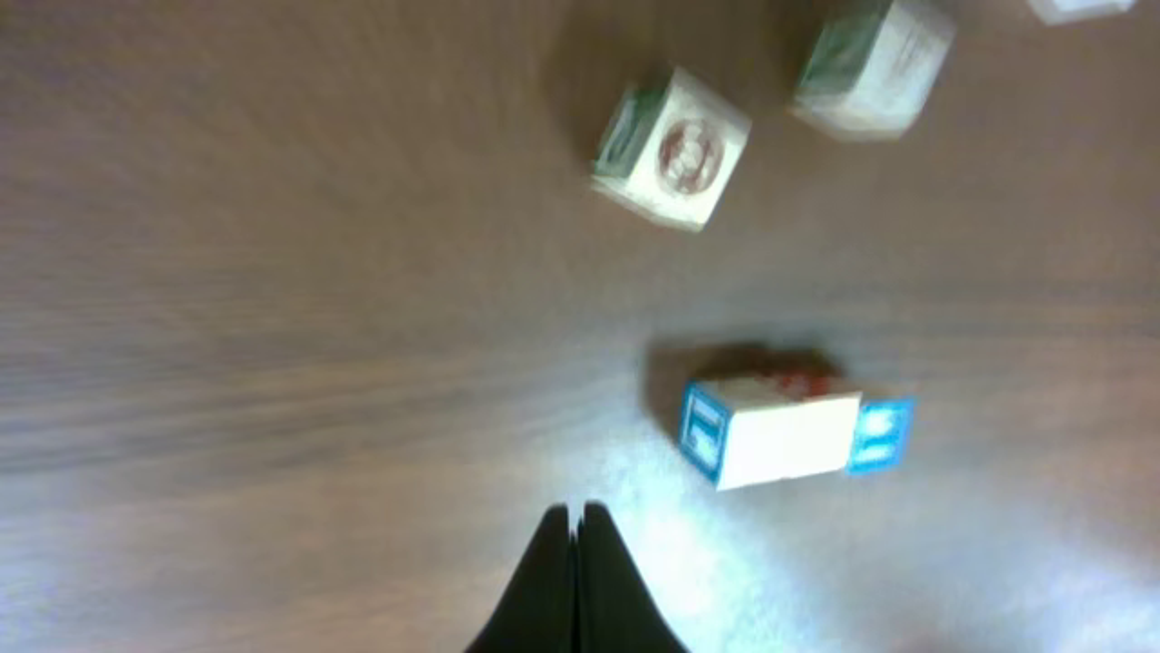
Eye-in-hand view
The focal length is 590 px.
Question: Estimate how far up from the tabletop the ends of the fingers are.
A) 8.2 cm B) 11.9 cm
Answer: B

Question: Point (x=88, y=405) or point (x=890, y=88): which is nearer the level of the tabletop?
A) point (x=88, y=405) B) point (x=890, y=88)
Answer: A

